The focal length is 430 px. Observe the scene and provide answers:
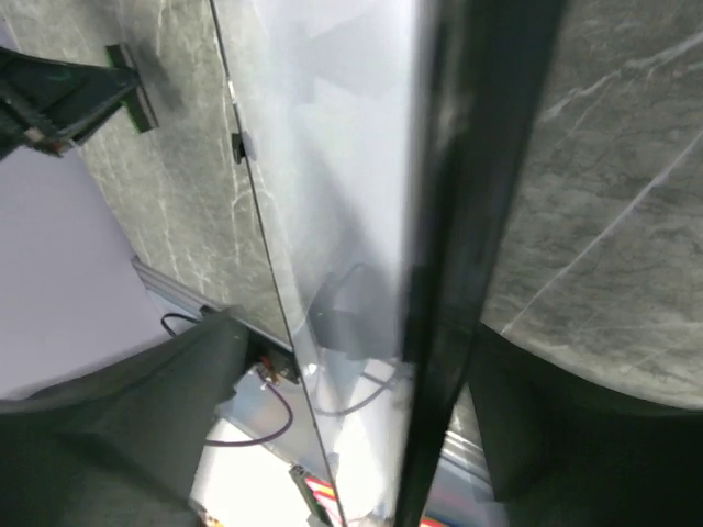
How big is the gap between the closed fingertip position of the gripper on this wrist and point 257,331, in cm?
50.8

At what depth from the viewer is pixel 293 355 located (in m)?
0.61

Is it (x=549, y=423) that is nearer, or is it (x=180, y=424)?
(x=549, y=423)

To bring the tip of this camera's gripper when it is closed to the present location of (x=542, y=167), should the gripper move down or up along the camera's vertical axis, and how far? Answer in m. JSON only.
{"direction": "up", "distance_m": 0.070}

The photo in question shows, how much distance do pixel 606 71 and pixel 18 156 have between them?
27.92 inches

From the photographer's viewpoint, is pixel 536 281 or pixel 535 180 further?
pixel 536 281

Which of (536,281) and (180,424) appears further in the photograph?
(536,281)

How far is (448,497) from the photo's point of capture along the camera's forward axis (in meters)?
0.59

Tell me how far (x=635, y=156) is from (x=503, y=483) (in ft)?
0.60

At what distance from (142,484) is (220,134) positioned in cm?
35.9

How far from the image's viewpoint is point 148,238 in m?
0.67

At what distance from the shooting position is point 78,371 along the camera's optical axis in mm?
772

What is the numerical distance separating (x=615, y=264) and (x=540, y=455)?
0.696 feet

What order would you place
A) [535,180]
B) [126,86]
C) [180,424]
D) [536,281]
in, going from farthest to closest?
[126,86]
[536,281]
[535,180]
[180,424]

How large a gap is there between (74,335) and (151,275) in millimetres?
164

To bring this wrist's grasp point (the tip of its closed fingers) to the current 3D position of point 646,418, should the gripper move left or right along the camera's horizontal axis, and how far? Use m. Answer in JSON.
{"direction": "right", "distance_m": 0.035}

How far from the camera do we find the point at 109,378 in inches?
3.32

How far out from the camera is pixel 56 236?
667 millimetres

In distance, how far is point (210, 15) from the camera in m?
0.31

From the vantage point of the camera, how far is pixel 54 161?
628mm

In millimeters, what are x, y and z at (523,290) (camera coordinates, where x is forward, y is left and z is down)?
(295, -112, 20)

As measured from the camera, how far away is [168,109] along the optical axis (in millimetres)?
415

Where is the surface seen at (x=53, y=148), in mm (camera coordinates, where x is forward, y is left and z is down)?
(348, 251, -92)

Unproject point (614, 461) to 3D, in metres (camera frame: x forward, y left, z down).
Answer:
(0.052, -0.031, 0.024)

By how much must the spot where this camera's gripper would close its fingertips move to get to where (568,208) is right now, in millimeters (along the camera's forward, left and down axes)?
(91, -122, -48)

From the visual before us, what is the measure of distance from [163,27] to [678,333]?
428 mm

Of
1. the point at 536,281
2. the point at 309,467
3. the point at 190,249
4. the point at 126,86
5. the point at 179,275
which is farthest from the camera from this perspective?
the point at 309,467
